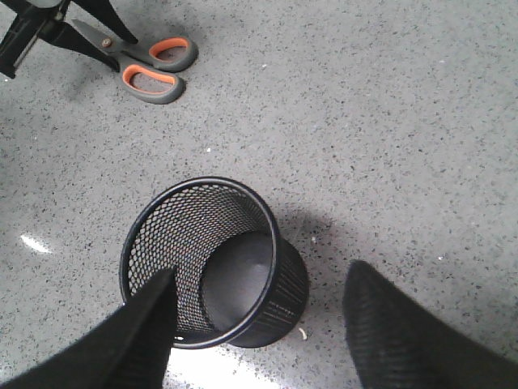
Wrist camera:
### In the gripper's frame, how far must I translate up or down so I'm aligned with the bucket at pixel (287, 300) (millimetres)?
Down by 72 mm

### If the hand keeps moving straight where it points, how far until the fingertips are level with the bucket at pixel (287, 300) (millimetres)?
~94 mm

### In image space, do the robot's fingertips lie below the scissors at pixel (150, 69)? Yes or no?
Yes

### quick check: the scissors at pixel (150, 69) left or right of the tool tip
Left

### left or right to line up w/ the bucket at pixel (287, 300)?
Right

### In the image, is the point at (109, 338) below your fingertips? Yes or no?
Yes

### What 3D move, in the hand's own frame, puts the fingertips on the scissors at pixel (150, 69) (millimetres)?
Left by 107 mm, then up by 41 mm, then forward by 312 mm

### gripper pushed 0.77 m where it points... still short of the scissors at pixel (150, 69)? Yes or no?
No

